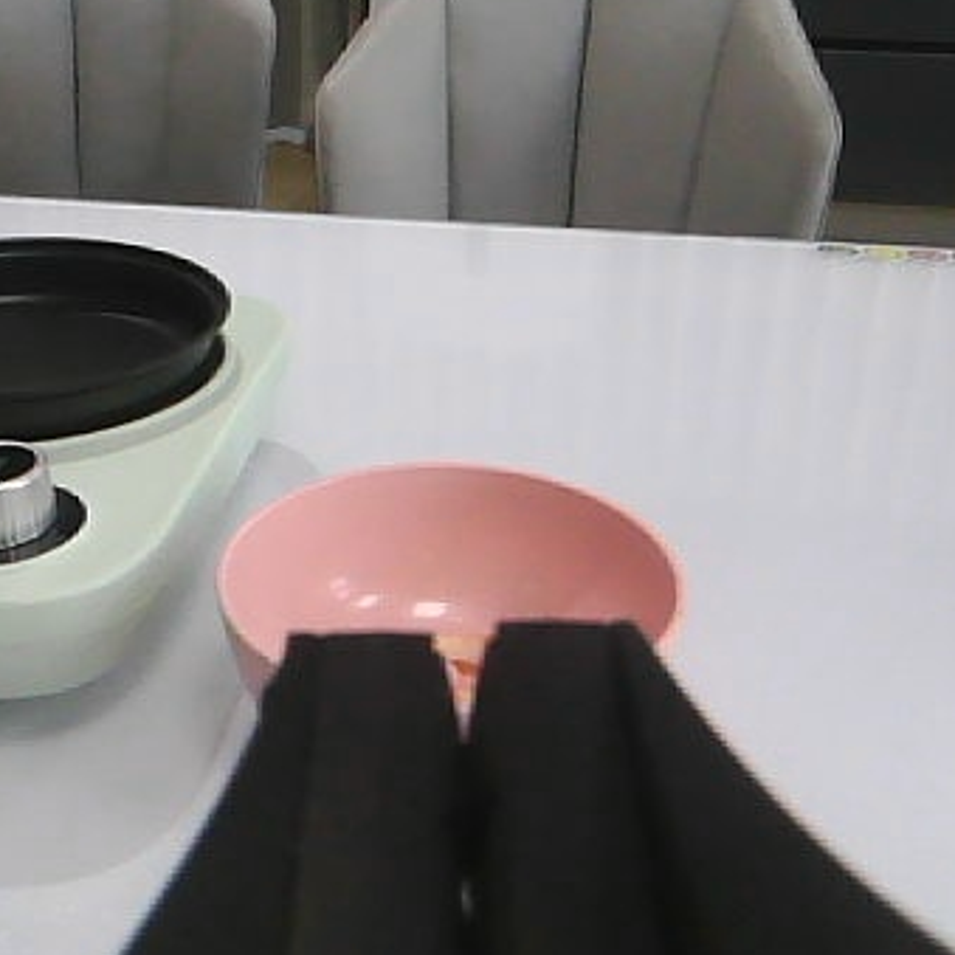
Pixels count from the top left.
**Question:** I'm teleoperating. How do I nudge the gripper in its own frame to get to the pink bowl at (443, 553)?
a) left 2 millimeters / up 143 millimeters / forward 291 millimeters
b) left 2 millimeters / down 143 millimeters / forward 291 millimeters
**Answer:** b)

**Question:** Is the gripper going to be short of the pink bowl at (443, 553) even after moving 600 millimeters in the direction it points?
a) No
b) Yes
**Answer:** a)

